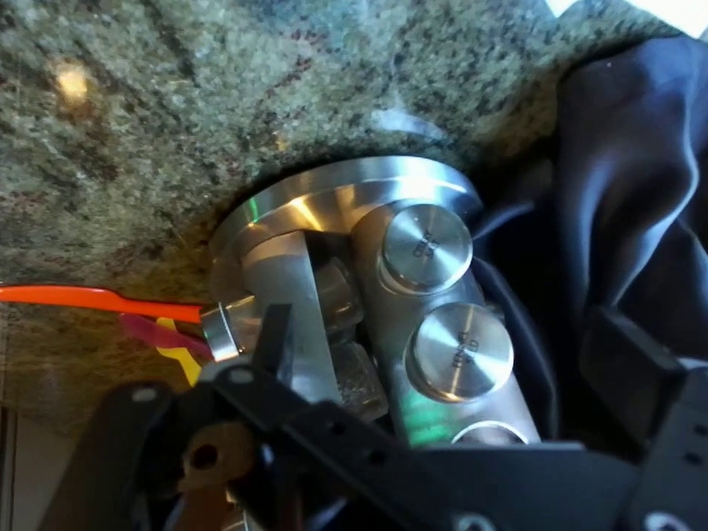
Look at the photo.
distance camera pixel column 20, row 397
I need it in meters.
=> 0.494 m
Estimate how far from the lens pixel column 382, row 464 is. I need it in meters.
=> 0.083 m
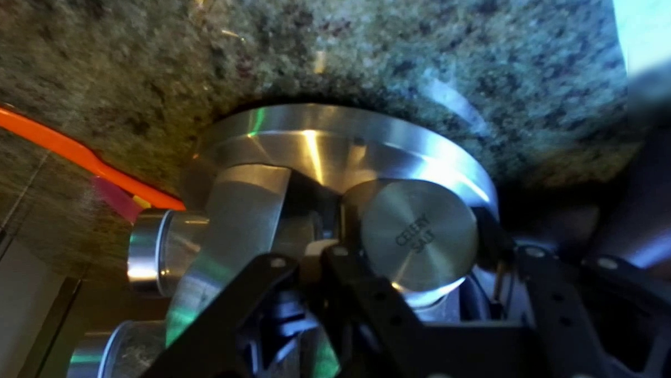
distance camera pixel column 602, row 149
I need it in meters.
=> 0.202 m
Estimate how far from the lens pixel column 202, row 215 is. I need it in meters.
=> 0.205 m
